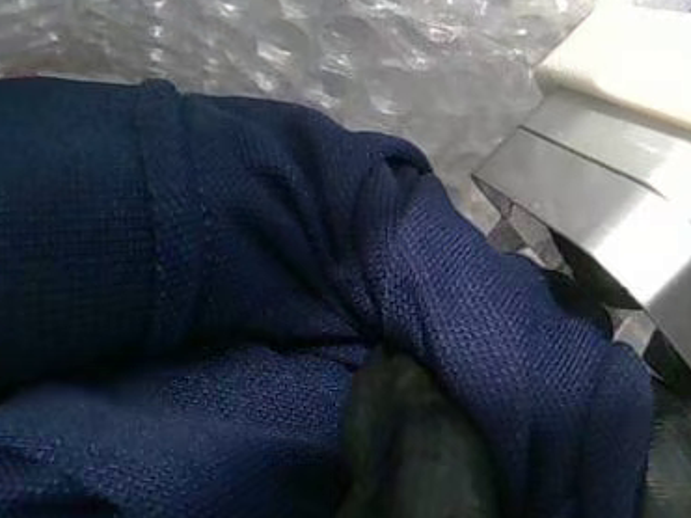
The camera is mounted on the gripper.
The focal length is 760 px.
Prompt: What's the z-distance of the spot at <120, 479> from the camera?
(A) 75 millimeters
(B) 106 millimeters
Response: A

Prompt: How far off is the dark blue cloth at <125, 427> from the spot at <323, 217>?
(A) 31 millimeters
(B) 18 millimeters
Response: A

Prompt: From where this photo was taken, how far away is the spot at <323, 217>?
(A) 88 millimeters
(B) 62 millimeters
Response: A

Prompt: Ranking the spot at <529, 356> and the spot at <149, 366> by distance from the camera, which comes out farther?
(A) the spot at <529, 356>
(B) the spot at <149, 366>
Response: B

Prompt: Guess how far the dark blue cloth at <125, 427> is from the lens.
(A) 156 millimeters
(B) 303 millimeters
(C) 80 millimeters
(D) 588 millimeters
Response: C

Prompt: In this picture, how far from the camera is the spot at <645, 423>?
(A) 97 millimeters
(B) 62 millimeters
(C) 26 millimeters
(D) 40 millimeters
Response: B

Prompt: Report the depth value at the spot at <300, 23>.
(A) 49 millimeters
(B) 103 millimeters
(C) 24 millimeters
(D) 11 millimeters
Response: B

